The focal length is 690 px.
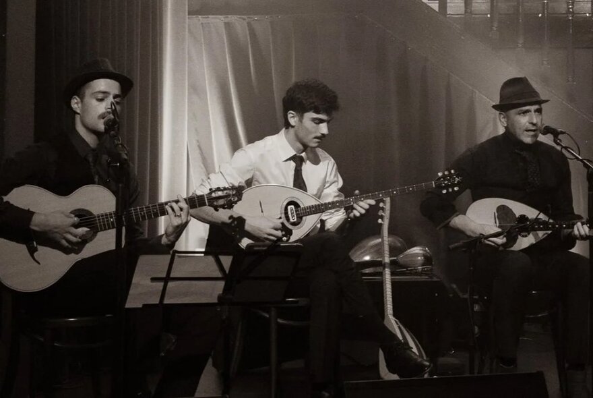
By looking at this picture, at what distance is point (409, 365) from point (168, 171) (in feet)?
6.33

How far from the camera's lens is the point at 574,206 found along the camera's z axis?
4613 mm

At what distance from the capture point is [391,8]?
4621 mm

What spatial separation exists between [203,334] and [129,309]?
1.17 feet

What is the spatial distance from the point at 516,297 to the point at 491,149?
3.25ft

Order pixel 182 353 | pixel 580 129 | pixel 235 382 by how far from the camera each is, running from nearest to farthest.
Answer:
pixel 182 353
pixel 235 382
pixel 580 129

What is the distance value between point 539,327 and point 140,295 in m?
2.85

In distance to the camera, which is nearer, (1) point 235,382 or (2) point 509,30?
(1) point 235,382

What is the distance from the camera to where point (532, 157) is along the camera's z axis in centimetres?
407

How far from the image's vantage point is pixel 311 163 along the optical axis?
13.5ft

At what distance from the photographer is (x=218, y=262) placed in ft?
8.96

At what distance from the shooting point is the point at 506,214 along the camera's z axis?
386 cm

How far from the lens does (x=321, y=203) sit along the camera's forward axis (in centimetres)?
374

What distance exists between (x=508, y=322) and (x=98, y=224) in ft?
6.65

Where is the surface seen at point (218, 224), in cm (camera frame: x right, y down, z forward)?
(-41, 14, 366)

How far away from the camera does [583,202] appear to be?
4625 millimetres

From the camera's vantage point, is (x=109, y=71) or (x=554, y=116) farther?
(x=554, y=116)

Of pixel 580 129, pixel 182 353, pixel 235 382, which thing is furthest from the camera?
pixel 580 129

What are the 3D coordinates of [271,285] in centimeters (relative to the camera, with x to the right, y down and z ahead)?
(-11, 36, 291)

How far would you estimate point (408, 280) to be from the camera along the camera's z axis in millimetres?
4012

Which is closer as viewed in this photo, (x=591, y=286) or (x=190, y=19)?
(x=591, y=286)

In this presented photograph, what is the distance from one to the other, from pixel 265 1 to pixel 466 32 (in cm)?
136

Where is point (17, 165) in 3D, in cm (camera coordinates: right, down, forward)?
(-127, -15, 315)
